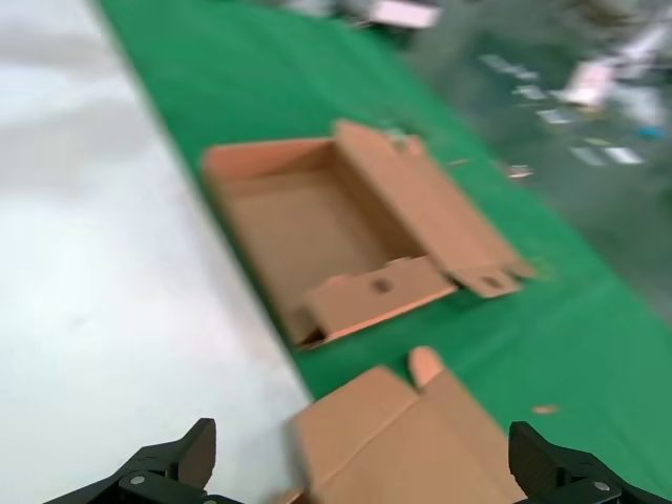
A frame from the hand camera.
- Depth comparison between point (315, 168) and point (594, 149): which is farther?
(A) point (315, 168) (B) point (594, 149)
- (B) point (594, 149)
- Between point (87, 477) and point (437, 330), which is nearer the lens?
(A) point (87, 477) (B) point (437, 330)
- (A) point (87, 477)
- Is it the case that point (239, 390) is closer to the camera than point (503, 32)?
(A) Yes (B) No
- (A) Yes
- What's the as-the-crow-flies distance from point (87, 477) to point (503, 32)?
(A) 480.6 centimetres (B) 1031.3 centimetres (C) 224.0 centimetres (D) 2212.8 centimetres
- (A) 480.6 centimetres
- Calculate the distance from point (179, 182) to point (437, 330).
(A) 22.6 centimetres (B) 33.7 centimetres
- (B) 33.7 centimetres
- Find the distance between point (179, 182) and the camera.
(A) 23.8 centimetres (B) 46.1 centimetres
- (B) 46.1 centimetres
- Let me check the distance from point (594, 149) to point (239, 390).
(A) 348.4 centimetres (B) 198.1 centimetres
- (A) 348.4 centimetres
